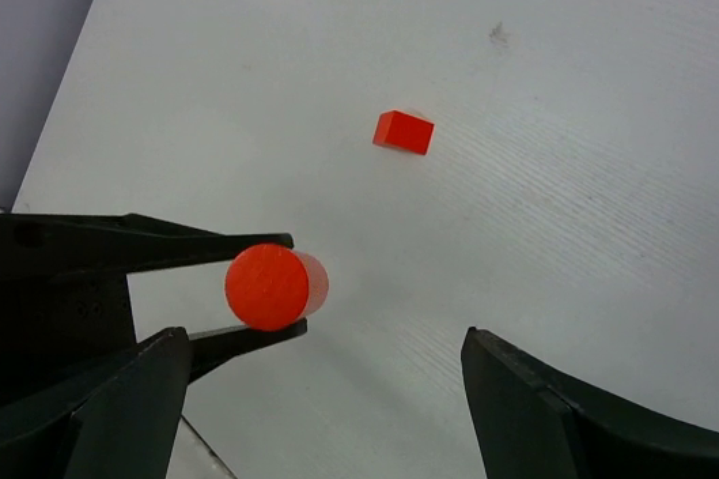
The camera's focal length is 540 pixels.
1. Would nudging the cylinder at [275, 287] leftward in the camera's view give it more room from the small red block at [402, 131]?
yes
2. If a lamp at the camera lit two equally pale objects, which would get less light, the cylinder at [275, 287] or the small red block at [402, 131]?
the small red block
3. Which sideways error, right or left from the camera's view, does the small red block at [402, 131] have when the gripper is the reference?
right
4. Suppose the small red block at [402, 131] were placed in the cylinder at [275, 287]'s spot. Would it appear larger in the camera image than it does now?
yes
